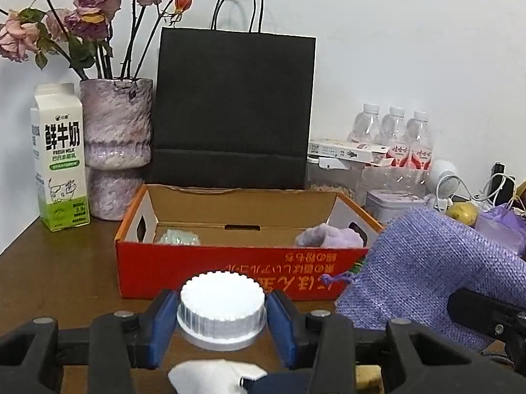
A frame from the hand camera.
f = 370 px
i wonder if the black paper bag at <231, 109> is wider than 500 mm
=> Nope.
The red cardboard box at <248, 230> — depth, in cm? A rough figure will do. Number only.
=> 61
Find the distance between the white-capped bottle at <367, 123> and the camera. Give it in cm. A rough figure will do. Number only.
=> 68
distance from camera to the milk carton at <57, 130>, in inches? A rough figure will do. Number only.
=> 20
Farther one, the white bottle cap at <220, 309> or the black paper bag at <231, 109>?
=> black paper bag
